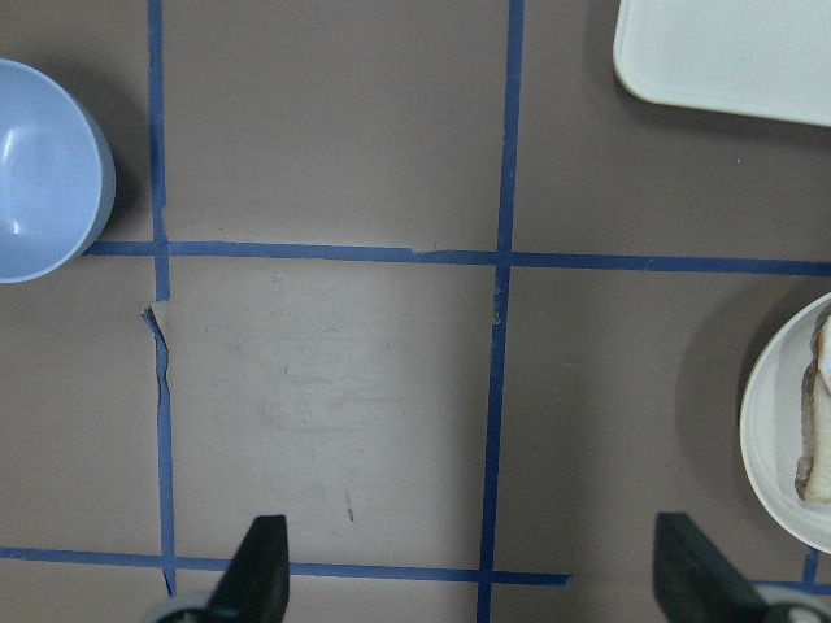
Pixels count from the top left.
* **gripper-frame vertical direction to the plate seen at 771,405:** down
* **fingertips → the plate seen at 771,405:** 13.9 inches
